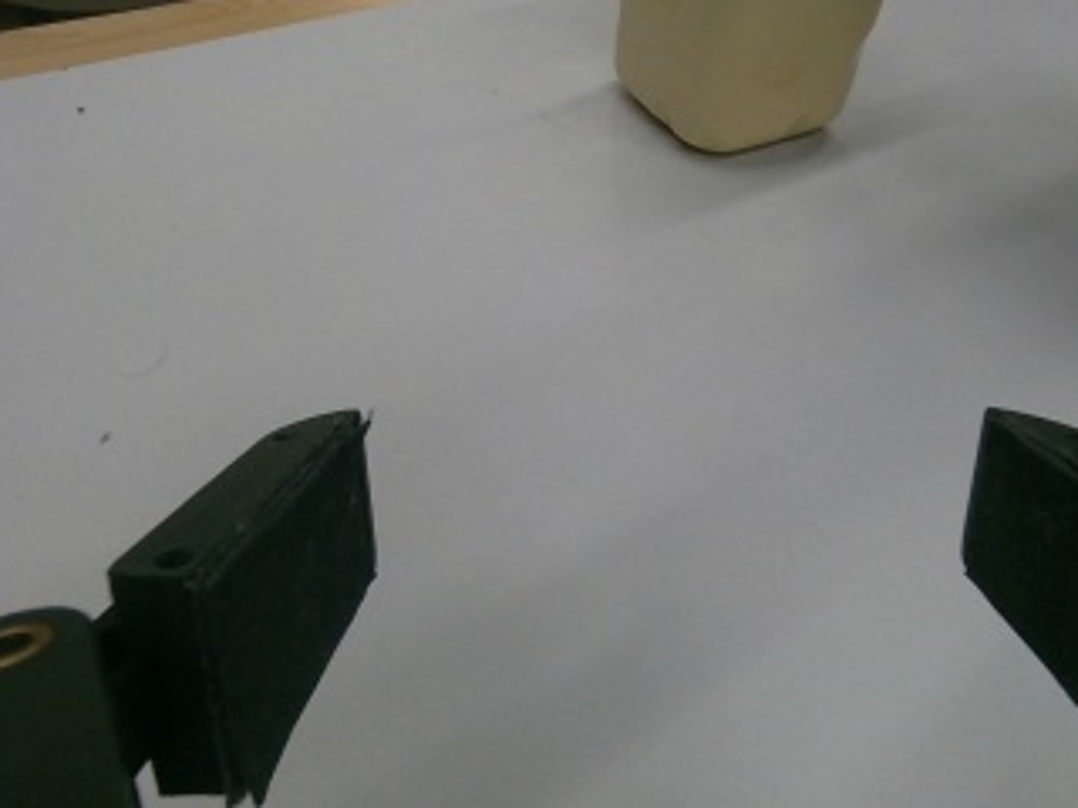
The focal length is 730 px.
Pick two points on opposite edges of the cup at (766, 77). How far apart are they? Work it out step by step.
True size ≈ 9.5 cm
Endpoints: (618, 77), (853, 77)
Size in the image = 853 − 618 = 235 px
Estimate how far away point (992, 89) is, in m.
0.354
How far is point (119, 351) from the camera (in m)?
0.213
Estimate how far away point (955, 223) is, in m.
0.279
